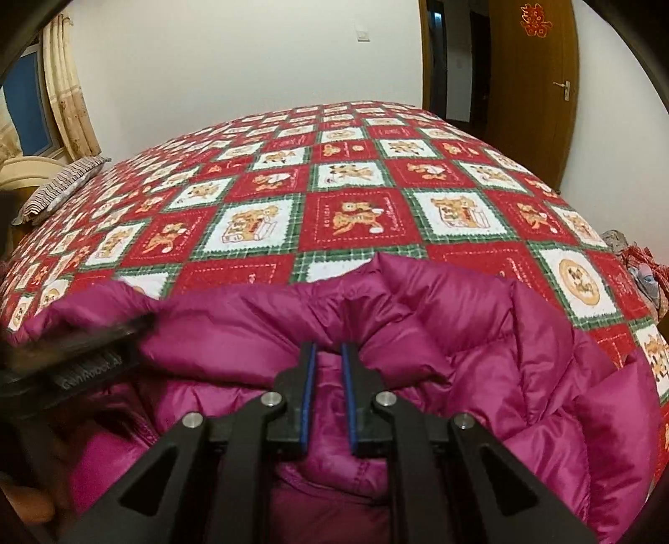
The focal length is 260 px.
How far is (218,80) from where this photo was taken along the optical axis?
118.6 centimetres

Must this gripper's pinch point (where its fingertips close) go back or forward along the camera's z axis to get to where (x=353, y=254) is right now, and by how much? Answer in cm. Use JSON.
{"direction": "forward", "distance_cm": 4.6}

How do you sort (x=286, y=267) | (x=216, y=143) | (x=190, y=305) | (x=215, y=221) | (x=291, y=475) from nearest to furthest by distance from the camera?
(x=291, y=475) → (x=190, y=305) → (x=286, y=267) → (x=215, y=221) → (x=216, y=143)

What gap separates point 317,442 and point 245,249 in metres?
0.153

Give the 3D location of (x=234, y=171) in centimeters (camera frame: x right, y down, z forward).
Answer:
(-13.4, -16.4, 32.7)

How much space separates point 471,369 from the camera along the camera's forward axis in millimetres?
93

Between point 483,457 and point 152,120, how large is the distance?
7.074ft

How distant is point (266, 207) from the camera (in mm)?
234

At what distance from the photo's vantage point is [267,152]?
0.373 metres

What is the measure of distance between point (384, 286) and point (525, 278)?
4.53 inches

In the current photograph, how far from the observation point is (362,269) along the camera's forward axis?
13.5 centimetres

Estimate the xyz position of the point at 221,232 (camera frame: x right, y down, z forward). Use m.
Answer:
(-0.094, -0.048, 0.212)

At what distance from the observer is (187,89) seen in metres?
1.167

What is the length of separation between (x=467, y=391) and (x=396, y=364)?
3.3cm

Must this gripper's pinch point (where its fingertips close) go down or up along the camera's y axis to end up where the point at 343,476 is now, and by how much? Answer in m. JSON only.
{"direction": "down", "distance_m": 0.030}

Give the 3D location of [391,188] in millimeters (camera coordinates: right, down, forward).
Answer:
(65, -98, 240)

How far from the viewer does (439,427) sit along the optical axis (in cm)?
6.6

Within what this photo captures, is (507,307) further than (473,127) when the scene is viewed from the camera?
No

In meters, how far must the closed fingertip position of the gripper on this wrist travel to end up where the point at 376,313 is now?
0.035

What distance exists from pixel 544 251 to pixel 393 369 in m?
0.180

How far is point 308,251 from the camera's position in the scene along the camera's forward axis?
18.2 centimetres

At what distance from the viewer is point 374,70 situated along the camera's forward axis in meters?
1.276

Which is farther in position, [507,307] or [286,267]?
[286,267]

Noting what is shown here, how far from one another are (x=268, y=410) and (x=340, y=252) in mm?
127

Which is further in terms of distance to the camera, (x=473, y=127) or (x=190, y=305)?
(x=473, y=127)

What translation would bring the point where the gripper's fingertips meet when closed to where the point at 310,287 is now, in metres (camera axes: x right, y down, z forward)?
(-0.010, -0.036, 0.001)

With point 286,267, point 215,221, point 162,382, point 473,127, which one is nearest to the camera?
point 162,382
